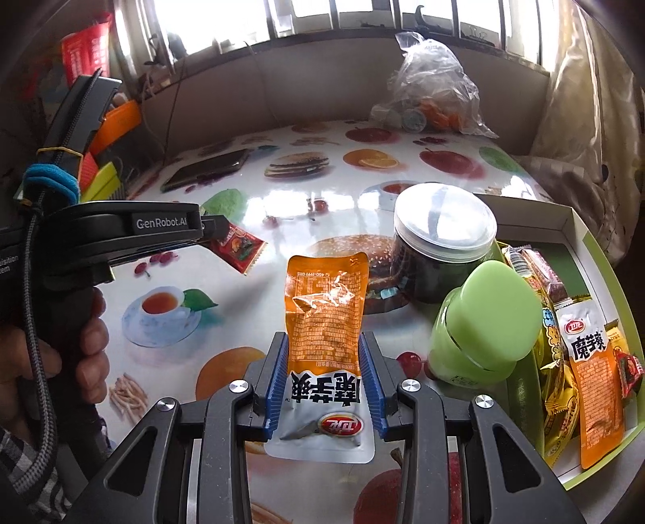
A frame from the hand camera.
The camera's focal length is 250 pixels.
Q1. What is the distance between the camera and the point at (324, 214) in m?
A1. about 0.247 m

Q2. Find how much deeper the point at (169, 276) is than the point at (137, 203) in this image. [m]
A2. about 0.151 m

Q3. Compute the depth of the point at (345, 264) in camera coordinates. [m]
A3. about 0.153 m

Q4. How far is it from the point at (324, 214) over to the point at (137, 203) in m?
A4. about 0.192 m

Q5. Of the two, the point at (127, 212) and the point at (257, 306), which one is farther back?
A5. the point at (257, 306)

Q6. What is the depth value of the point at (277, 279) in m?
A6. about 0.200 m

